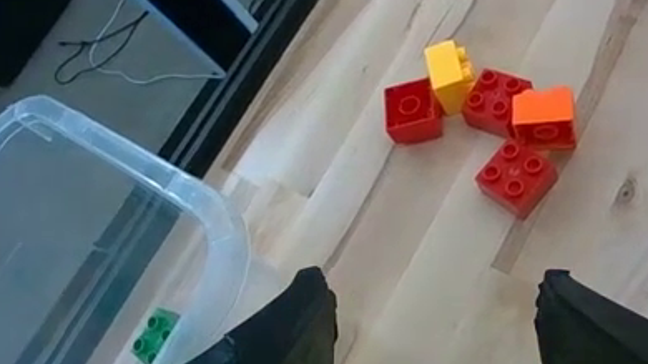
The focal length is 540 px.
(1) When handing tools across in bottom-to-top image order, which of the yellow block at <452, 77> or the red block at <519, 175> passes over last?
Solution: the yellow block
(2) Which side edge of the image is the red block at <519, 175> close to, right or left?
Solution: right
